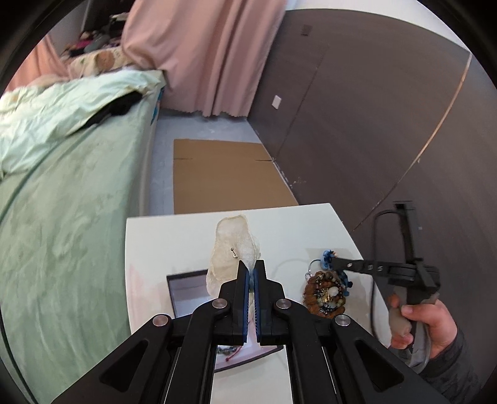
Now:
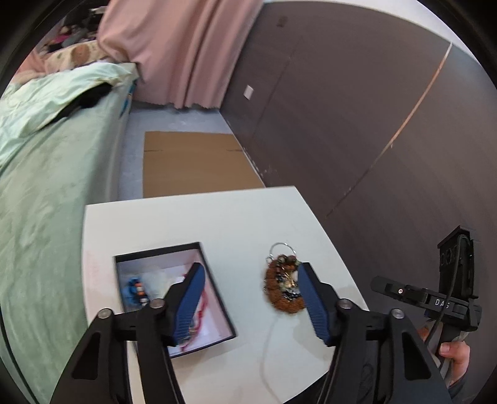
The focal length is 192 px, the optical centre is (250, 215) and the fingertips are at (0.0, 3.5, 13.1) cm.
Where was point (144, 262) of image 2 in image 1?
[193, 280]
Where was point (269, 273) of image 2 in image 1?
[308, 289]
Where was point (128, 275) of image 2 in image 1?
[177, 292]
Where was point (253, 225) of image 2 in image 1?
[290, 242]
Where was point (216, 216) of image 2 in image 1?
[254, 233]
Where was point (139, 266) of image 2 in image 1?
[189, 284]
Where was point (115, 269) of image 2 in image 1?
[165, 286]
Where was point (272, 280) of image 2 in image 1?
[311, 296]
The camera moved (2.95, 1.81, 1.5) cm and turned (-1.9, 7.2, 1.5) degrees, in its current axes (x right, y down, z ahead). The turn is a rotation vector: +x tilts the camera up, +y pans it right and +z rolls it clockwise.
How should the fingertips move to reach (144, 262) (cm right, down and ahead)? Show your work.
Same point in image 1: (193, 280)
Lens distortion: too large to triangulate
Estimated depth ≈ 18.9 cm
Right of the camera ≈ -11.9 cm
Down from the camera ≈ 5.3 cm
From the fingertips = (right, down, depth) - fingertips = (-11.9, 5.3, 18.9) - (0.0, 3.5, 13.1) = (-11.9, 1.8, 5.8) cm
Between the fingers? no
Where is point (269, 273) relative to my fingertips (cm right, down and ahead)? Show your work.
Same point in image 1: (308, 289)
Lens distortion: too large to triangulate
Estimated depth ≈ 27.0 cm
Right of the camera ≈ 2.8 cm
Down from the camera ≈ 8.4 cm
From the fingertips = (right, down, depth) - fingertips = (2.8, 8.4, 27.0) - (0.0, 3.5, 13.1) = (2.8, 4.9, 13.9) cm
Between the fingers? no
